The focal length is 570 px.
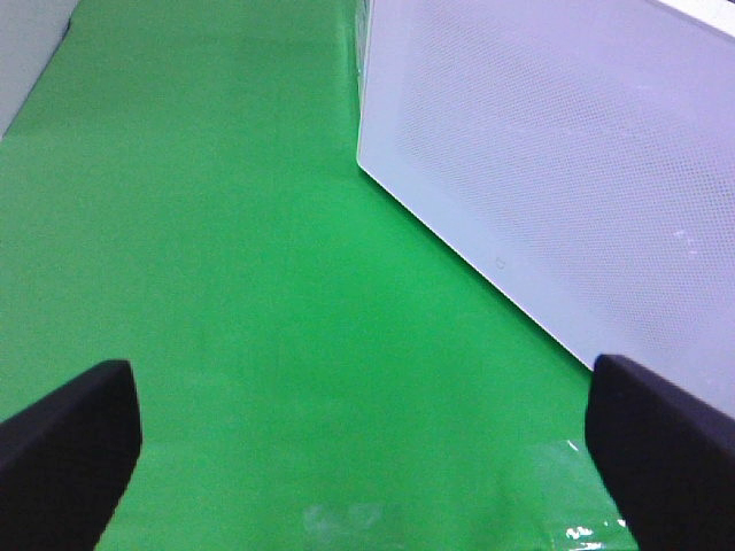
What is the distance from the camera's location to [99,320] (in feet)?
1.332

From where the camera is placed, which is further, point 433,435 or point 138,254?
point 138,254

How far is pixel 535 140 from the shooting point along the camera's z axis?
0.356 metres

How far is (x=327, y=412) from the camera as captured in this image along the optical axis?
372mm

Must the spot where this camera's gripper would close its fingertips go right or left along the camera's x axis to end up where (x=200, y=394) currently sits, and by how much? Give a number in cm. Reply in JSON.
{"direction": "left", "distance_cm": 10.9}

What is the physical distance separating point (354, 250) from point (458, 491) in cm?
20.0

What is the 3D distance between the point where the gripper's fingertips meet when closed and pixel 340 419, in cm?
26.2

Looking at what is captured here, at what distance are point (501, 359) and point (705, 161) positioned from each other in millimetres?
190

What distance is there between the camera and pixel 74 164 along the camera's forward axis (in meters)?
0.510

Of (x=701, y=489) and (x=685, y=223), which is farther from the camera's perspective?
(x=685, y=223)

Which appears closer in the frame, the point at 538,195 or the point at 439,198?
the point at 538,195

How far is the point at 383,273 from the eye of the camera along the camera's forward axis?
453 millimetres

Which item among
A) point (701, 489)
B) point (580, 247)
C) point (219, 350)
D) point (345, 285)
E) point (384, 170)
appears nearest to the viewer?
point (701, 489)

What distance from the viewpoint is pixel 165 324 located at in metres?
0.408

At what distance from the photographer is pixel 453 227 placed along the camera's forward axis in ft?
1.496

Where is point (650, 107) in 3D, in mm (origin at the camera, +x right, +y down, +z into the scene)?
(145, -73, 290)

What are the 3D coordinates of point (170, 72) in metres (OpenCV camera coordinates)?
(-0.210, -0.191, 0.615)

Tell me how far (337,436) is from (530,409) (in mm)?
131

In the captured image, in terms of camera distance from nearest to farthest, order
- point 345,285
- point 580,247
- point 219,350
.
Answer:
point 580,247 < point 219,350 < point 345,285

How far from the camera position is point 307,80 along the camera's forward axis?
0.622 m

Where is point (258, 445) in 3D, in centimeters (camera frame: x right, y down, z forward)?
(-6.6, 12.2, 35.5)

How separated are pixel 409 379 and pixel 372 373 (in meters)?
0.026

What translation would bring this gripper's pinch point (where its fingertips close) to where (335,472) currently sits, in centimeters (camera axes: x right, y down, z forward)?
(-1.8, 10.4, 22.7)

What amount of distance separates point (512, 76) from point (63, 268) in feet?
1.154

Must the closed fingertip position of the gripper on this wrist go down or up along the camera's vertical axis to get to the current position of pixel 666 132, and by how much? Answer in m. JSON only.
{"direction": "up", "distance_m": 0.091}

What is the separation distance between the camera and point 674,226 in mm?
307

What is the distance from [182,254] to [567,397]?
307 mm
